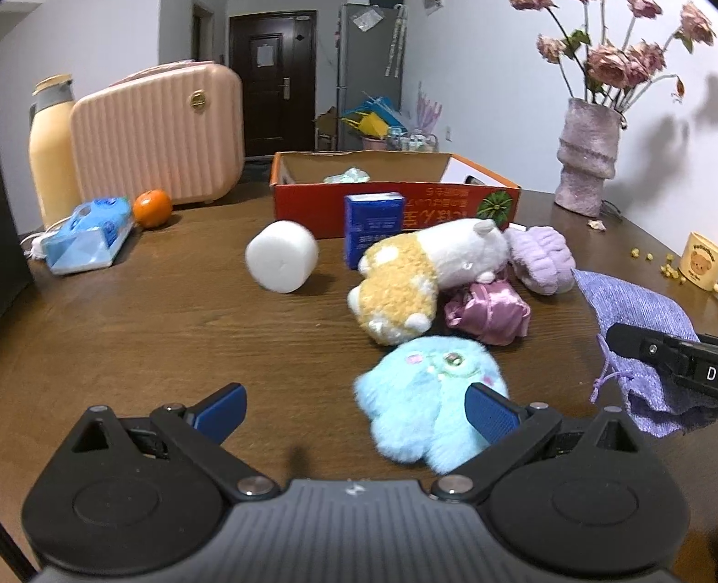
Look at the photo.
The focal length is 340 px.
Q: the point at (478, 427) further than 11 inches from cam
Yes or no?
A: No.
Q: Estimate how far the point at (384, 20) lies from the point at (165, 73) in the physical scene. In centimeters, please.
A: 280.0
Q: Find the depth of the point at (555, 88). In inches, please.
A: 33.8
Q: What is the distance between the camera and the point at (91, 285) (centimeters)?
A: 31.2
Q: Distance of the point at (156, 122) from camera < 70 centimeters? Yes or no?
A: Yes.
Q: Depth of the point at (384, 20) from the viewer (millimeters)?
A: 2268
